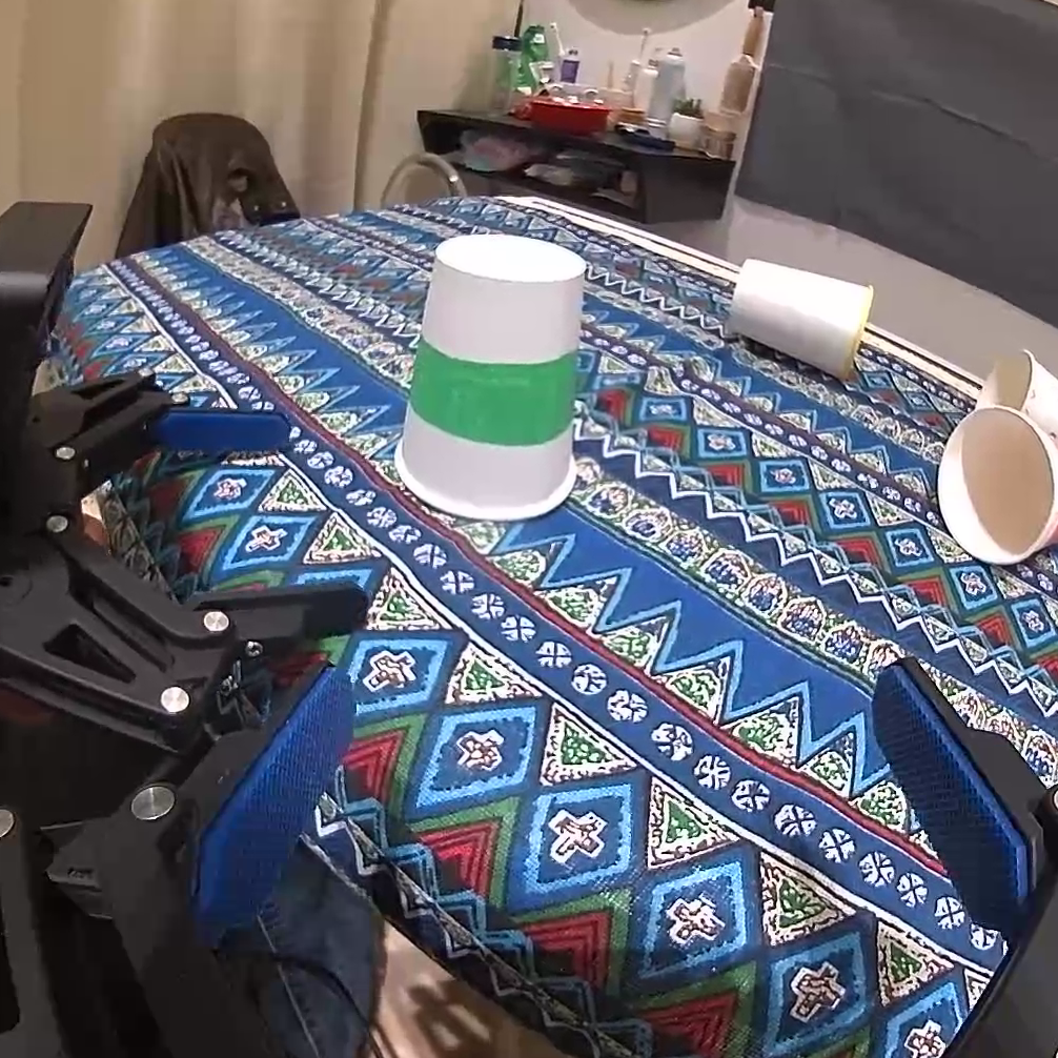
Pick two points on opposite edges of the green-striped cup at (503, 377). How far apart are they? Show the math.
Actual span ≈ 5.9 cm
Edge pixels: (413, 374), (576, 381)
Span in the image = √((576 − 413)² + (381 − 374)²) = 163 px
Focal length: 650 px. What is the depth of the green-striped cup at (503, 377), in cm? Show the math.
Depth = focal length × actual span / span in the image = 650 × 5.9 / 163 = 23.5 cm
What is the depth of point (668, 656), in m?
0.201
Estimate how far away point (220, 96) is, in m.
0.879
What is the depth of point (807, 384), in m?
0.415
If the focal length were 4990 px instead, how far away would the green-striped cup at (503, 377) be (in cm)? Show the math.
Depth = focal length × actual span / span in the image = 4990 × 5.9 / 163 = 180.6 cm
